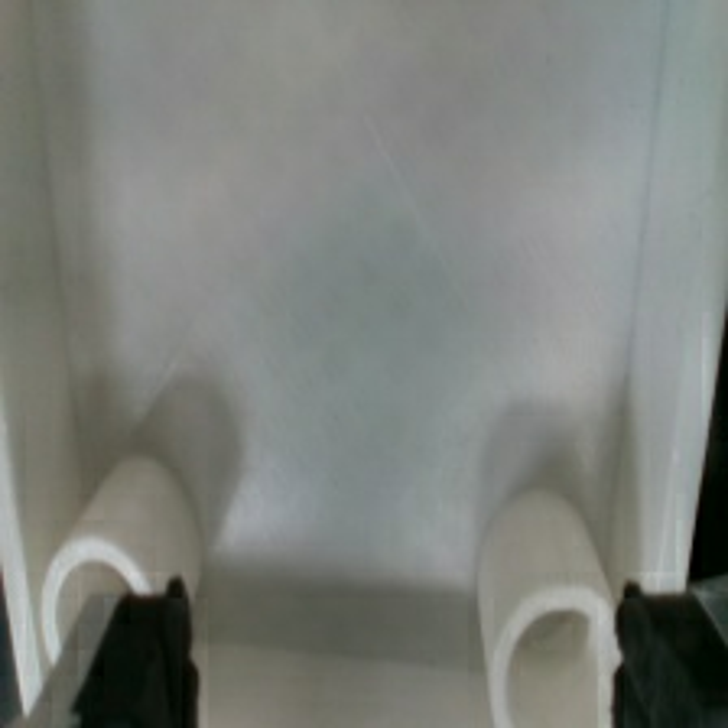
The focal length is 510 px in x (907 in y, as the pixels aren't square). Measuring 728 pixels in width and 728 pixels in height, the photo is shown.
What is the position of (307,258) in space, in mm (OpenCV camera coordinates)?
(-16, -15, 135)

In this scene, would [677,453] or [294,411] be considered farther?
[294,411]

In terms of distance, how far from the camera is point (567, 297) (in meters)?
0.132

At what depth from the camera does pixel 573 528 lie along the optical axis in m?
0.136

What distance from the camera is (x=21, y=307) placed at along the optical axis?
12.5cm

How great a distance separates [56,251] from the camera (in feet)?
0.453

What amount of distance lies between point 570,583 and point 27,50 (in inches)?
6.00

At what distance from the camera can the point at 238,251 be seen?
136 millimetres

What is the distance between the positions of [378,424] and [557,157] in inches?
2.37

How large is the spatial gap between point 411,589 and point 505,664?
34mm

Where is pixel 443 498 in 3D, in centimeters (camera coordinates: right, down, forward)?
(2.1, 2.3, 14.6)

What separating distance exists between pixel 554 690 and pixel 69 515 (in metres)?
0.136

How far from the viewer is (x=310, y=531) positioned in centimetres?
15.1

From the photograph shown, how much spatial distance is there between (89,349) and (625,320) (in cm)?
14.5

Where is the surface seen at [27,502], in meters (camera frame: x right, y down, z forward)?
(-0.085, 0.020, 0.128)

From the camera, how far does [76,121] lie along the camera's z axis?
13.2 cm

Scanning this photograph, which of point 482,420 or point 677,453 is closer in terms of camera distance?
point 677,453

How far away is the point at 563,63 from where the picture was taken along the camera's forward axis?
12.1 centimetres

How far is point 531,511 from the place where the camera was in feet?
0.458

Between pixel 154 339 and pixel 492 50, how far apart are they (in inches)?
3.89
